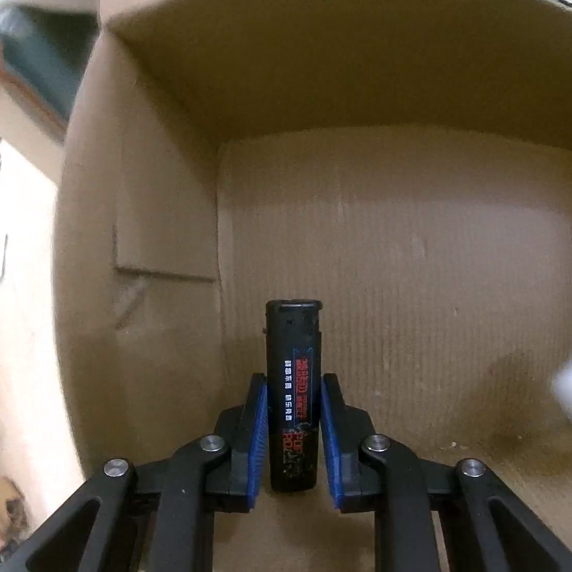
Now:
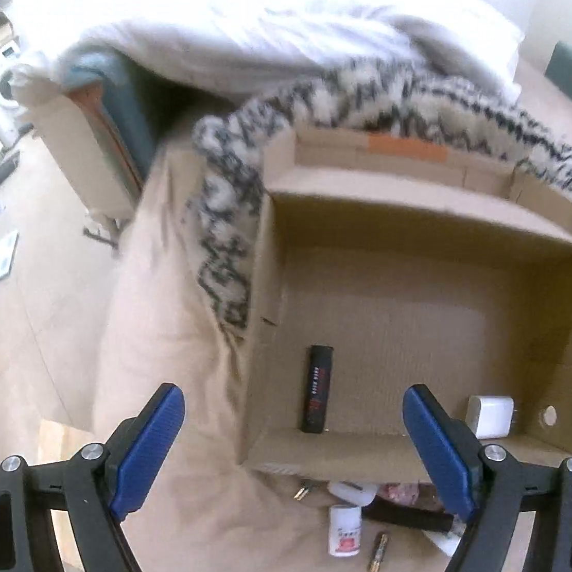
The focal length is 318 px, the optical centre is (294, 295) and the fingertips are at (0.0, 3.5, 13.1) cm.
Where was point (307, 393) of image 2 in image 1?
[273, 405]
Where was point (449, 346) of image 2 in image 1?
[526, 284]
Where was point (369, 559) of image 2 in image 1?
out of view
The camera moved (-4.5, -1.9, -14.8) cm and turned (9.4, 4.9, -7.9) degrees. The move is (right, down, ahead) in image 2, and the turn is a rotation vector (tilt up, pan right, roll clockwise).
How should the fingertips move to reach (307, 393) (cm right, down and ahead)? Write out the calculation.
In image 1: (273, 405)
Lens distortion: small
Without the rotation = (273, 405) rotated by (-9.4, -4.9, 7.9) degrees = (223, 463)
Parallax in x = 223 - 307 = -84 px
Pixels from centre = 223 - 294 = -71 px
Depth = (focal length * move right - pixels from centre * move ahead) / parallax = (318 * (-4.5) - (-71) * (-14.8)) / (-84) = (-1431 - 1050.8) / (-84) = -2481.8 / (-84) = 29.5 cm
Right of the camera: about 1.2 cm
Down from the camera: about 9.4 cm
Offset = (right, down, depth) - fingertips = (1.2, 9.4, 29.5) - (0.0, 3.5, 13.1) = (1.2, 5.9, 16.4) cm
Between the fingers? no
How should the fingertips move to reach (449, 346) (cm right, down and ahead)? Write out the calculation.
In image 1: (526, 284)
Lens distortion: too large to triangulate
Depth: about 30.0 cm
Right of the camera: about 16.1 cm
Down from the camera: about 5.3 cm
Offset = (right, down, depth) - fingertips = (16.1, 5.3, 30.0) - (0.0, 3.5, 13.1) = (16.1, 1.8, 16.9) cm
Between the fingers? no
